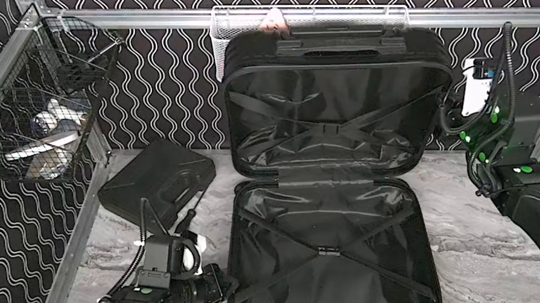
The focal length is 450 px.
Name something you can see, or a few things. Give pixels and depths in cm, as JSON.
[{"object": "black wire basket", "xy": [33, 118], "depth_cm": 85.4}, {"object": "silver items in basket", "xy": [48, 156], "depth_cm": 84.1}]
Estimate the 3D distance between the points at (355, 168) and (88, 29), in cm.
65.2
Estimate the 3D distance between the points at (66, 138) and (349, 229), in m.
0.618
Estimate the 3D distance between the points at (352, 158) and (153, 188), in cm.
47.3
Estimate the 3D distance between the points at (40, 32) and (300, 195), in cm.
64.1
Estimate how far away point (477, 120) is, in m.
0.726
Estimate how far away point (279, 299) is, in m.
0.937
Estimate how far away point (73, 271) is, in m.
1.027
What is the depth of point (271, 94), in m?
0.930
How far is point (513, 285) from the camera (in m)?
0.981
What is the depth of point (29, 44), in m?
0.878
